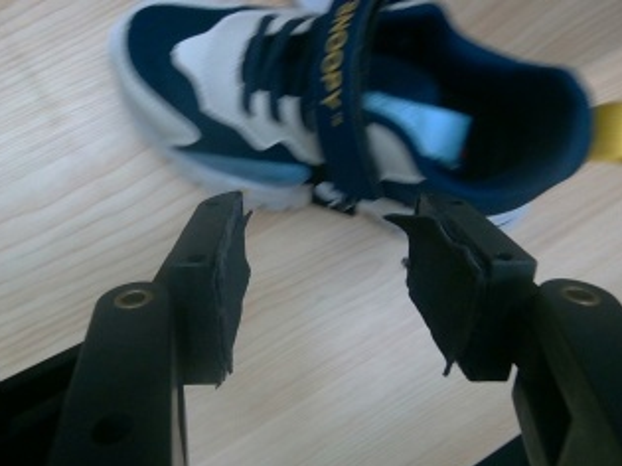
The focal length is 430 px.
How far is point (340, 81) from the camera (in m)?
0.152
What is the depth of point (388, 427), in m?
0.239
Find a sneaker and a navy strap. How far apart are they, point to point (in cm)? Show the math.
Sneaker: at (344, 107), depth ≈ 15.2 cm
Navy strap: at (348, 20), depth ≈ 15.3 cm
Gap across the image ≈ 3.2 cm
Depth gap = 15.3 − 15.2 = 0.1 cm
Straight-line distance = √(gap across the image² + depth gap²) = √(3.2² + 0.1²) = 3.2 cm
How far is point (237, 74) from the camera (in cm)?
18.4
